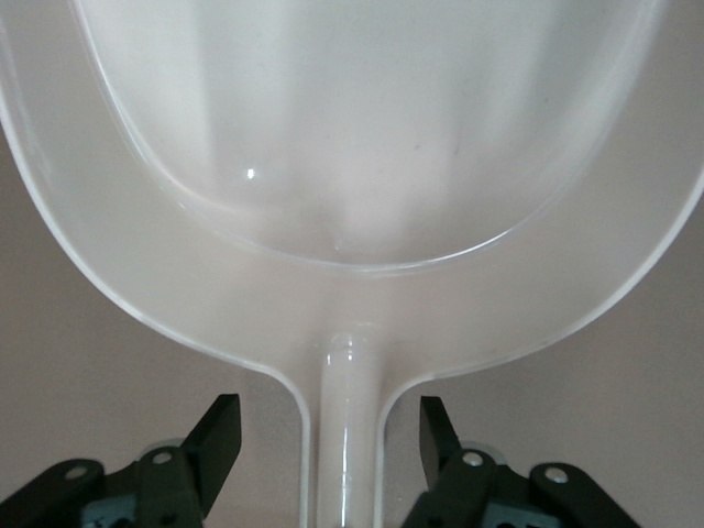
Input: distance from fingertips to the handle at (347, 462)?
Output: Around 2.1 centimetres.
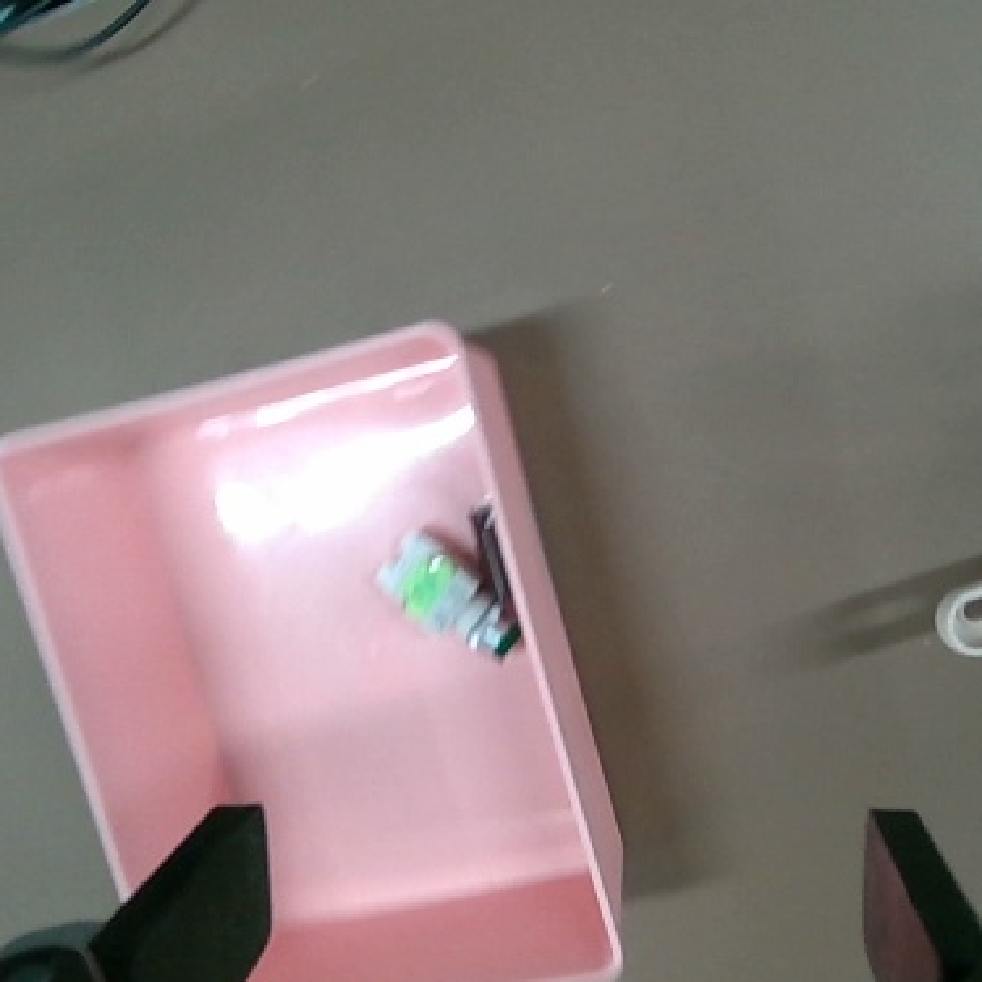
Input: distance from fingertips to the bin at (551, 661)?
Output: Around 34.2 centimetres.
